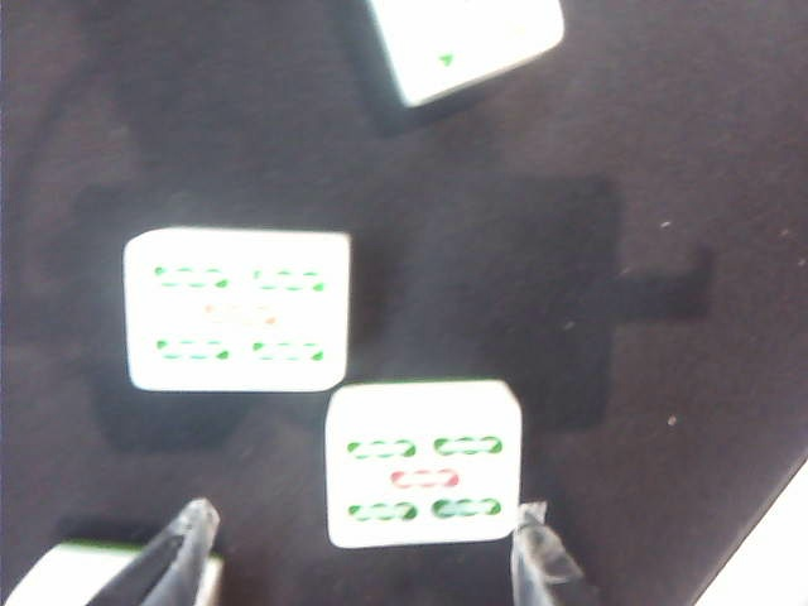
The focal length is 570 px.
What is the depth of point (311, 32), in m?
0.132
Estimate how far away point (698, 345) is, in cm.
15.5
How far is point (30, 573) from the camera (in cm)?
14.4
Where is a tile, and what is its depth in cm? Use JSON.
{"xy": [423, 463], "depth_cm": 13.3}
